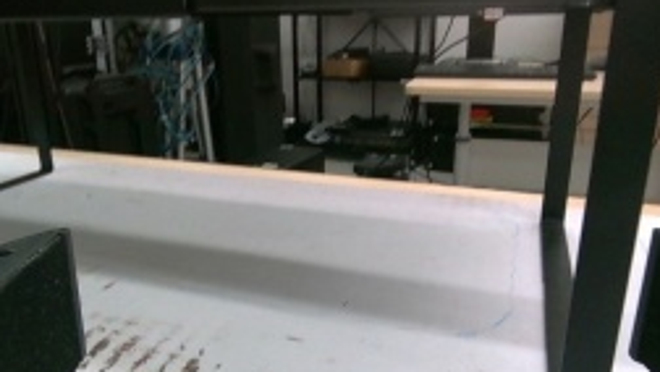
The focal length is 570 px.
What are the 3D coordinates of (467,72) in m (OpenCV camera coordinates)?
(0.350, -0.290, 1.493)

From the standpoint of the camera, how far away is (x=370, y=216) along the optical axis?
0.40 meters

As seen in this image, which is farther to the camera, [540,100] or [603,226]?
[540,100]

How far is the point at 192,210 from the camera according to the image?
16.12 inches

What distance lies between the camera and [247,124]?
8.357 feet

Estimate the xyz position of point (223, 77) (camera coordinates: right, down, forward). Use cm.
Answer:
(-47.5, -48.2, 253.9)

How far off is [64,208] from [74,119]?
63.84 inches

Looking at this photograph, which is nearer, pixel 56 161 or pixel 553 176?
pixel 553 176

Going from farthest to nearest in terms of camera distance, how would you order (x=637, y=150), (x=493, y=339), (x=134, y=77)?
1. (x=134, y=77)
2. (x=493, y=339)
3. (x=637, y=150)

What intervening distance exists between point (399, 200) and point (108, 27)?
7.962 ft

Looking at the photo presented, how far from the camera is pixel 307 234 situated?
369mm

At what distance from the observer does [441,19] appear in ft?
10.29

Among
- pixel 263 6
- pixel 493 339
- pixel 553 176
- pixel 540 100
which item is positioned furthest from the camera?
pixel 540 100

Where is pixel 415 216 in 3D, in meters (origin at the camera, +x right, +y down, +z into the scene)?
(0.059, 0.022, 0.401)

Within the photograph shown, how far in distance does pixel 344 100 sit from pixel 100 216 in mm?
3156

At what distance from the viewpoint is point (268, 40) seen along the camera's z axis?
2.58 metres

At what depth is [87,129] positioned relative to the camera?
192.7 cm

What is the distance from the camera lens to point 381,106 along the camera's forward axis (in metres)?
3.40

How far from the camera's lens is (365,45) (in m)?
3.38

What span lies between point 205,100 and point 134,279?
90.50 inches

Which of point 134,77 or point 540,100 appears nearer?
point 540,100

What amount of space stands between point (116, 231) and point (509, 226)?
26.1cm

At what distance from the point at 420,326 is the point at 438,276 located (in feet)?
0.18
